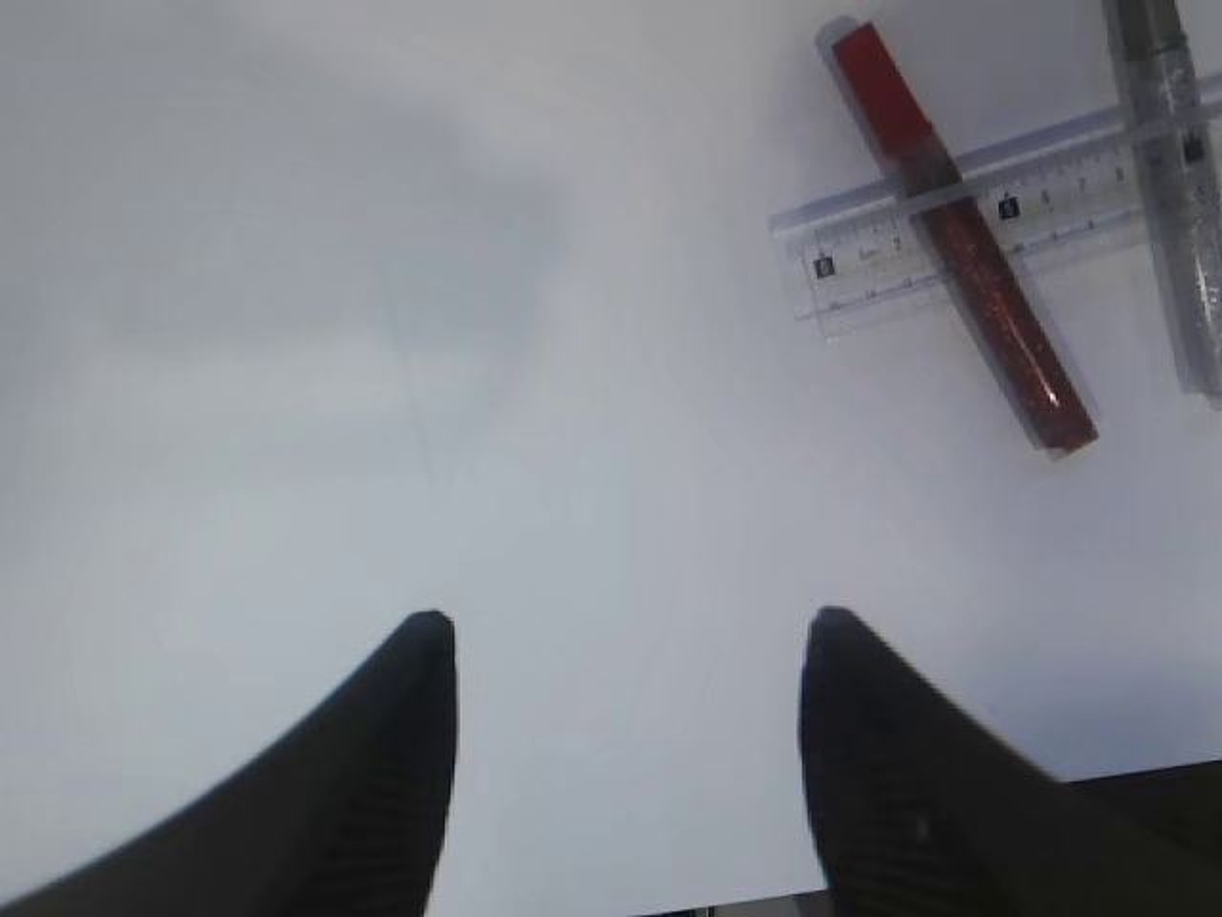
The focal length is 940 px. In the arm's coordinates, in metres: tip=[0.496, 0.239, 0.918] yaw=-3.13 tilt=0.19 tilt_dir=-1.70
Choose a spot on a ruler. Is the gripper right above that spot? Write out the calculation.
Ruler: pixel (1058, 190)
Going straight down, the gripper lands at: (609, 439)
Error right in the image ~ 0.118 m
Error up in the image ~ 0.070 m
Image right, in the arm's axes = (cos(yaw), sin(yaw)) = (cos(-3.13), sin(-3.13)) = (-1.000, -0.012)
Image up, in the arm's axes = (-sin(yaw), cos(yaw)) = (0.012, -1.000)
Move = error right * image right + error up * image up = 0.118 * (-1.000, -0.012) + 0.070 * (0.012, -1.000) = (-0.117, -0.071) m
Target = tip + move = (0.496, 0.239) + (-0.117, -0.071) = (0.379, 0.168) m
Length of the move = sqrt((-0.117)**2 + (-0.071)**2) = 0.137 m
Lined up (within 0.02 m)? 0.137 >= 0.02, so no
